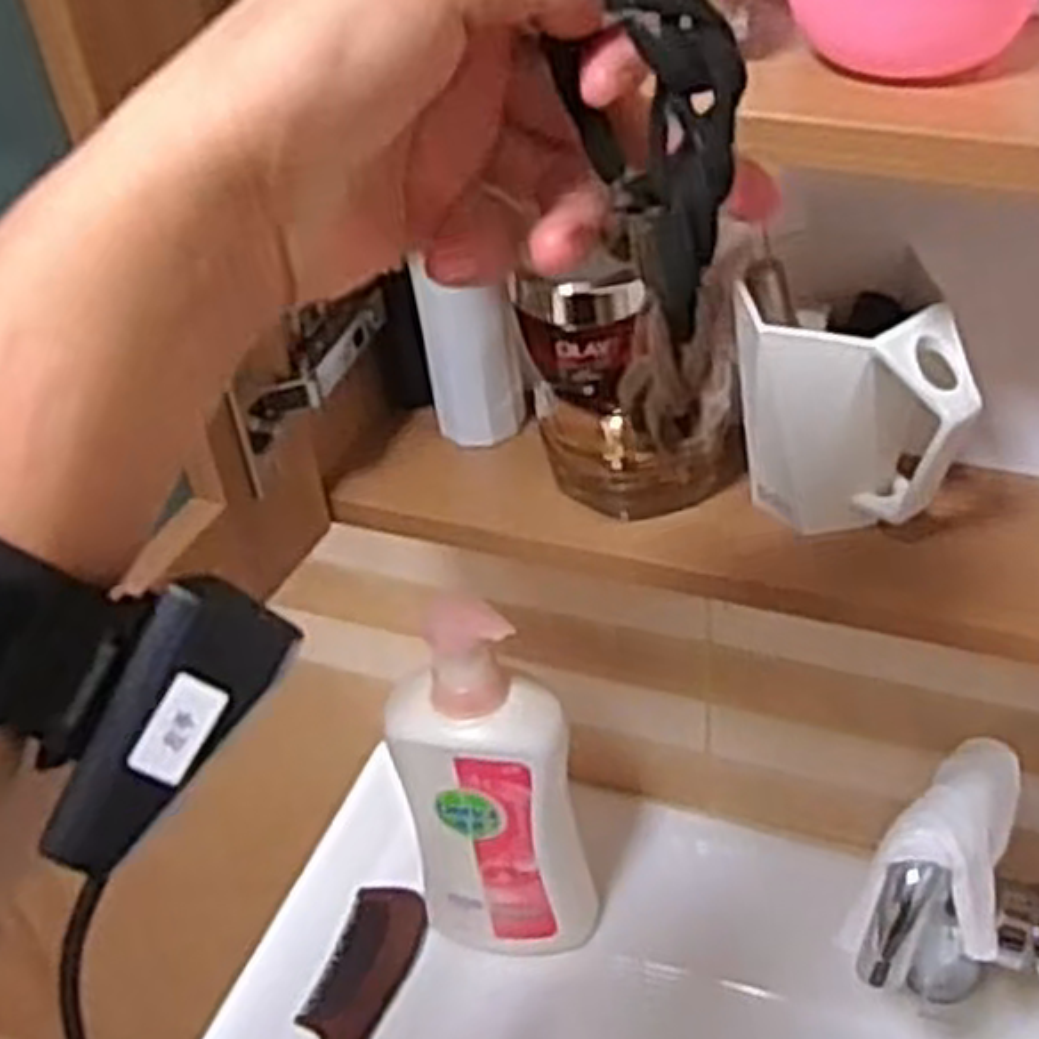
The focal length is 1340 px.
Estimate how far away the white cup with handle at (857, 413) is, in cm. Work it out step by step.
Edges: (901, 256), (901, 525)
Physical span: about 11.3 cm
Apparent span = 525 - 256 = 269 px
Depth = focal length * physical span / apparent span = 1340 * 11.3 / 269 = 56.3 cm
